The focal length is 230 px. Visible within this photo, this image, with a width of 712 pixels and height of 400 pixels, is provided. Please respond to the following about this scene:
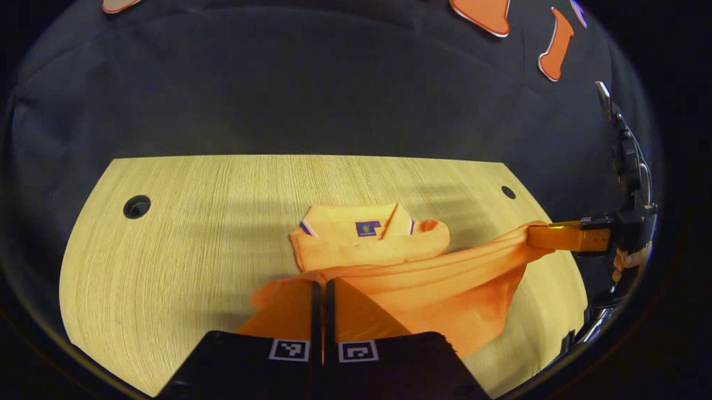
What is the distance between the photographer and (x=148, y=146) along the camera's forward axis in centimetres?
32.8

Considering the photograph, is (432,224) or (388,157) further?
(388,157)

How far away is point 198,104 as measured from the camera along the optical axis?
29.7 centimetres

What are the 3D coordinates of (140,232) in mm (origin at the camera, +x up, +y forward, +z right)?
(-68, 227, -325)

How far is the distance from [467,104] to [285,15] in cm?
40.0

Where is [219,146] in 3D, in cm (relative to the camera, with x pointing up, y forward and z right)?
(12.3, 39.2, -27.7)

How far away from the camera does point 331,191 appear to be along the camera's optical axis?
40.2 centimetres

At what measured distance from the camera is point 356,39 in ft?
0.870

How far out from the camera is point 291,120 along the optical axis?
1.247 feet

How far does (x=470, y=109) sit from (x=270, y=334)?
53.7 centimetres

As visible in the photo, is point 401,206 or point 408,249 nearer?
point 408,249

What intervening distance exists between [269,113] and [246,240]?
253mm

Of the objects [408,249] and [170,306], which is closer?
[170,306]

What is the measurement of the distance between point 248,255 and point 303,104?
294 millimetres

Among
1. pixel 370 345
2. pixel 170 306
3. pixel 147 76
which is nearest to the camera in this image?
pixel 370 345

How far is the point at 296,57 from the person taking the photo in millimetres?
276

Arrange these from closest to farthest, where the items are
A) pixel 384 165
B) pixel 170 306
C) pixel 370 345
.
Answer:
pixel 370 345, pixel 170 306, pixel 384 165

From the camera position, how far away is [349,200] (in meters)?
0.401

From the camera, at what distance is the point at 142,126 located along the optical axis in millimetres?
284

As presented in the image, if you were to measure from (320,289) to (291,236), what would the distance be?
19.0 cm

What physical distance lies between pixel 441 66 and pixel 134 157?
0.696 m

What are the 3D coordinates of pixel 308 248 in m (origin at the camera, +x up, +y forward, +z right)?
(-0.075, 0.294, -0.062)

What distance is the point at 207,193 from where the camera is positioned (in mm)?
323
